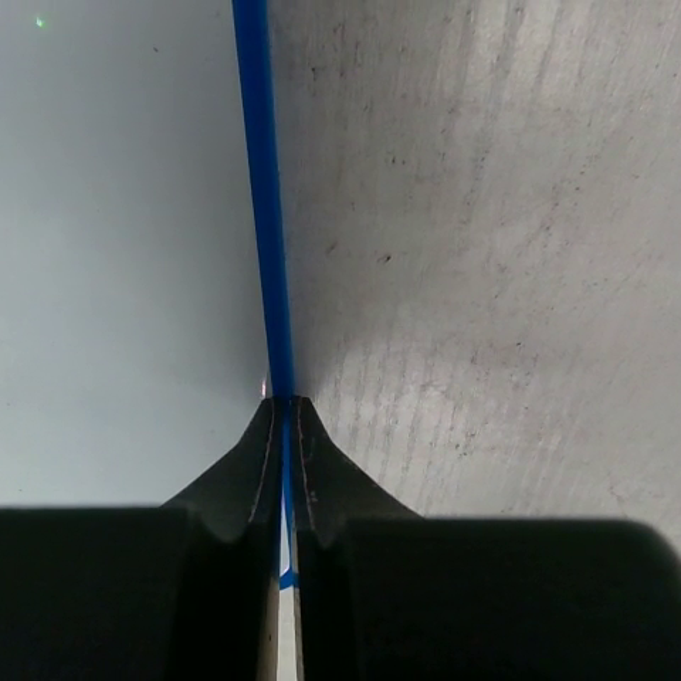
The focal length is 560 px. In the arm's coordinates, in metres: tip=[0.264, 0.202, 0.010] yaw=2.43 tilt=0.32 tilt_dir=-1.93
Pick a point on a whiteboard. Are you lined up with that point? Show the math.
Whiteboard: at (51, 327)
Spot straight below the gripper: (288, 402)
Error right in the image: about -0.064 m
Error up in the image: about 0.022 m
Image right, in the arm's axes = (cos(yaw), sin(yaw)) = (cos(2.43), sin(2.43)) = (-0.757, 0.653)
Image up, in the arm's axes = (-sin(yaw), cos(yaw)) = (-0.653, -0.757)
Move = error right * image right + error up * image up = -0.064 * (-0.757, 0.653) + 0.022 * (-0.653, -0.757) = (0.034, -0.058) m
New position = tip + move = (0.264, 0.202) + (0.034, -0.058) = (0.298, 0.144) m
Distance to move = sqrt(0.034^2 + (-0.058)^2) = 0.067 m
Lined up (within 0.02 m)? 0.067 >= 0.02, so no
